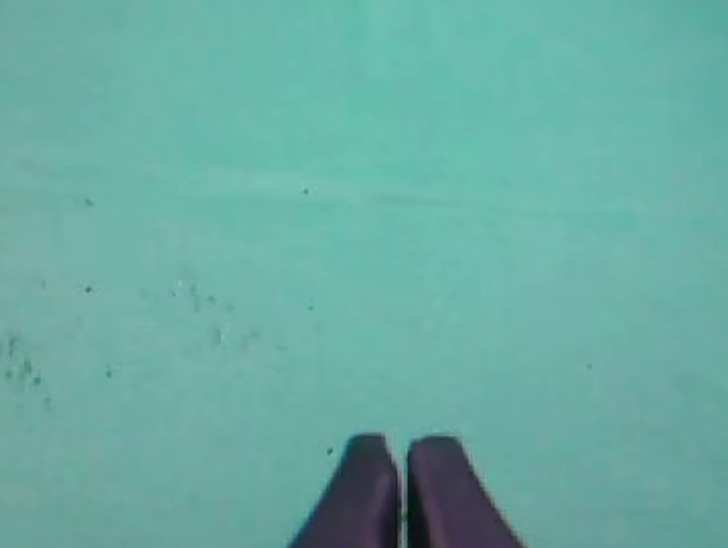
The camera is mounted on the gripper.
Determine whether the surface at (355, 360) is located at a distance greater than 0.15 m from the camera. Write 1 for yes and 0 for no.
1

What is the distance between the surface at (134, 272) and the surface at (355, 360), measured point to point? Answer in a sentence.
From the surface at (134, 272) to the surface at (355, 360) it is 0.092 m.

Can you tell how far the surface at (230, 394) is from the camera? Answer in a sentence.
The depth of the surface at (230, 394) is 0.315 m.

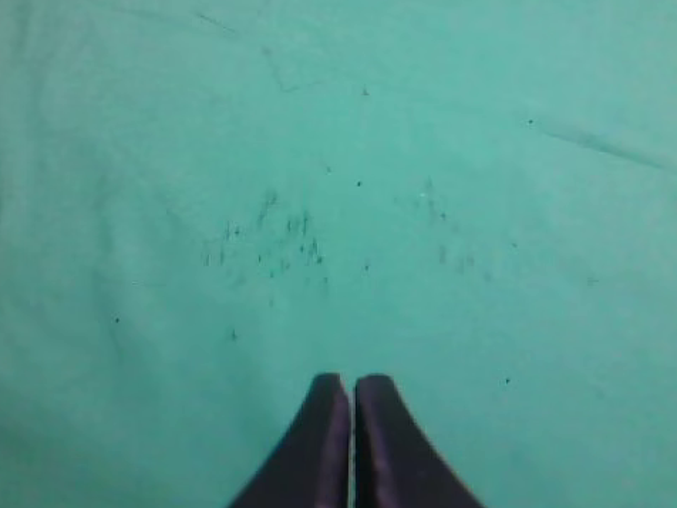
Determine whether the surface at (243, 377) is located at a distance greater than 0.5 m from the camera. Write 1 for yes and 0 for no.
0

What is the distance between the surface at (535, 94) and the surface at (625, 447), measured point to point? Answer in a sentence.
From the surface at (535, 94) to the surface at (625, 447) it is 0.173 m.

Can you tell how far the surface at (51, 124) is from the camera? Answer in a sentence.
The depth of the surface at (51, 124) is 0.359 m.

